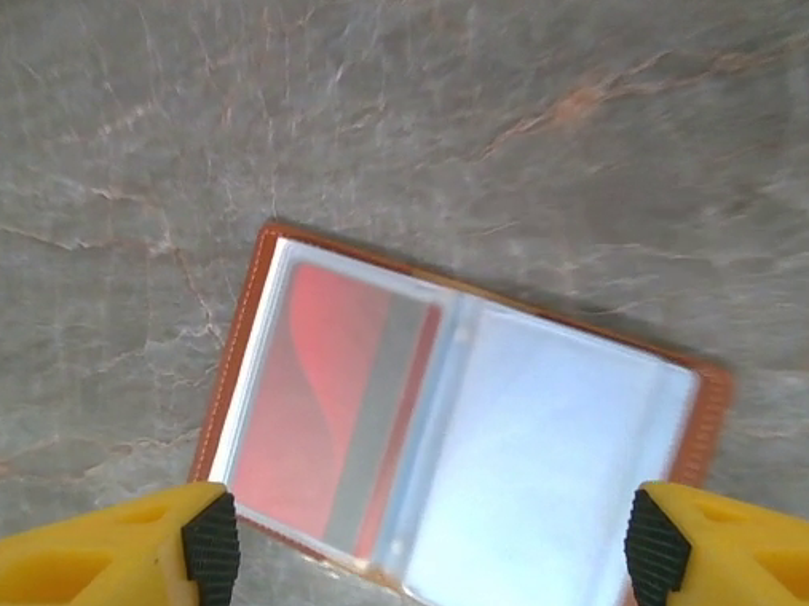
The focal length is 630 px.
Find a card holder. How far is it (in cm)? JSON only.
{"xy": [445, 439], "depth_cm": 19.3}
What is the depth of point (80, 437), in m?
0.246
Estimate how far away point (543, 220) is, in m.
0.195
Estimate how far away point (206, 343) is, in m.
0.230
